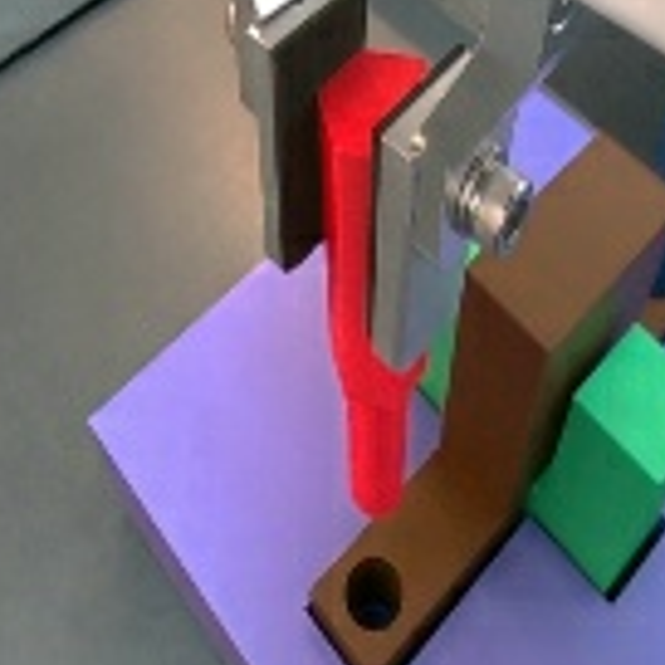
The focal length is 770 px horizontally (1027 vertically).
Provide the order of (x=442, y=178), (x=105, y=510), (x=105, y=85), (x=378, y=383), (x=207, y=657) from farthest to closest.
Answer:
(x=105, y=85)
(x=105, y=510)
(x=207, y=657)
(x=378, y=383)
(x=442, y=178)

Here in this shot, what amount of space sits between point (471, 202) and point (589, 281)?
3.97 inches

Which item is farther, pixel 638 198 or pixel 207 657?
pixel 207 657

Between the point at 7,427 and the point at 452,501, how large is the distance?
0.687 ft

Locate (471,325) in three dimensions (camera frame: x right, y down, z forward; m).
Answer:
(0.039, -0.001, 0.216)

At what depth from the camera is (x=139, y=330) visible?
0.368 meters

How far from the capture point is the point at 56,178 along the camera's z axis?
1.366 feet

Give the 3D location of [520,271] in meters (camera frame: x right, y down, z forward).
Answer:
(0.050, -0.012, 0.207)

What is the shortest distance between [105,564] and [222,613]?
0.290 feet

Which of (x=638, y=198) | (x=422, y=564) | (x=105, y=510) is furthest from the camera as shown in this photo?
(x=105, y=510)

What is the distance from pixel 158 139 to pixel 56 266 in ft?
0.267

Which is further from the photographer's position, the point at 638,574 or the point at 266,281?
the point at 266,281

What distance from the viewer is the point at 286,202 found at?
14.9cm

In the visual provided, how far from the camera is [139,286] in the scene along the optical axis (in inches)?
14.97

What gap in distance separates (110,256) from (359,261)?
26.9cm

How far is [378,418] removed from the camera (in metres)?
0.186

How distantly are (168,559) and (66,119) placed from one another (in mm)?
237

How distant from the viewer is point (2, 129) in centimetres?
43.5

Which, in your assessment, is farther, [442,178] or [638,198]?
[638,198]

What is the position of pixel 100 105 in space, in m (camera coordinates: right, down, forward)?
(-0.133, -0.097, 0.443)

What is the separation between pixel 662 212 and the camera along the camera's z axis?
0.216m

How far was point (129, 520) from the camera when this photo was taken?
32.1 cm

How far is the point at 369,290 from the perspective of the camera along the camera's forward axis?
152 mm
